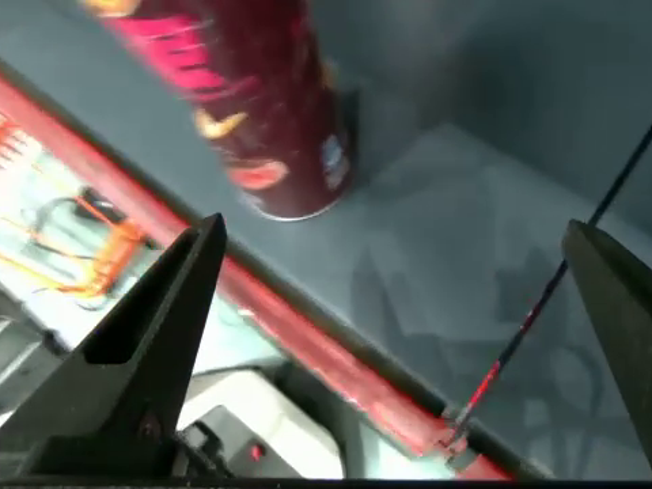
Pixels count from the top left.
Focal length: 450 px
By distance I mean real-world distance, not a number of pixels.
The distance from the point at column 424, row 227 to the point at column 162, row 421 is 172 mm.
In camera coordinates, the point at column 520, row 366 has a depth of 197 mm.
The photo places the point at column 408, row 55 at a depth of 272 mm.
Between the point at column 3, row 78 and the point at column 91, row 421, the object deeper in the scene is the point at column 3, row 78.
